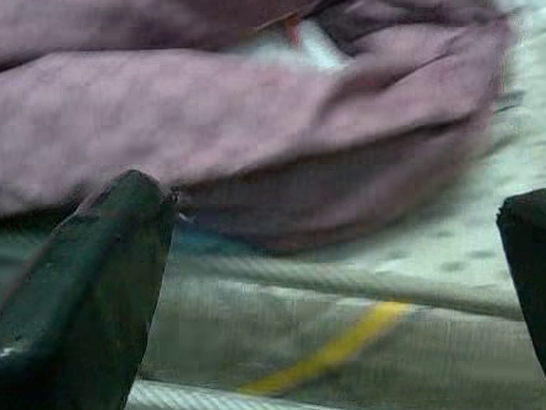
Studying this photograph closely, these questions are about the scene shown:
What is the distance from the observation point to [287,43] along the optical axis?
290 mm

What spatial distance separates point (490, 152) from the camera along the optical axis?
302mm

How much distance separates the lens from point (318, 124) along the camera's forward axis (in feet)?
0.653

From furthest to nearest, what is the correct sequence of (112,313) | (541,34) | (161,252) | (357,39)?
(541,34)
(357,39)
(161,252)
(112,313)

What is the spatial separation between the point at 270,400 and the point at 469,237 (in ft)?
0.413

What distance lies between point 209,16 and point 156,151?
0.095 m

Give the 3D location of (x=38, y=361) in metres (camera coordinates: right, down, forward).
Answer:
(-0.025, 0.017, 0.057)

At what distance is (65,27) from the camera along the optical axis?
22.4cm

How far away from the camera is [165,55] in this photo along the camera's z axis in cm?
21.7

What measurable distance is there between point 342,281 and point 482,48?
14.7 cm

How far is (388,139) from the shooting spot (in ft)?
0.695

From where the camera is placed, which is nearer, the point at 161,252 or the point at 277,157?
the point at 161,252

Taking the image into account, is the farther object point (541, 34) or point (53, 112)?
point (541, 34)

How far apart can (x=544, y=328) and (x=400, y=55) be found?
21.4 centimetres

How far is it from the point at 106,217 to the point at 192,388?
190 millimetres

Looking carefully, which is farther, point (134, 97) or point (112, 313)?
point (134, 97)

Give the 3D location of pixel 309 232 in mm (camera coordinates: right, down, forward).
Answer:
(16, 12, 225)

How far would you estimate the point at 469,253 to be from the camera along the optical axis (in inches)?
9.54

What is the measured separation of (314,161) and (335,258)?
1.97 inches

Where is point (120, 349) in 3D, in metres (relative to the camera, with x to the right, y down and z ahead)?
(-0.022, 0.021, 0.076)

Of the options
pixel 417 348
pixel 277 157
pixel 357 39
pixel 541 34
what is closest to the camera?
pixel 277 157

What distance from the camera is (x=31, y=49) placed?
22.1 centimetres

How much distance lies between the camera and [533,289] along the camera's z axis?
8.8 centimetres
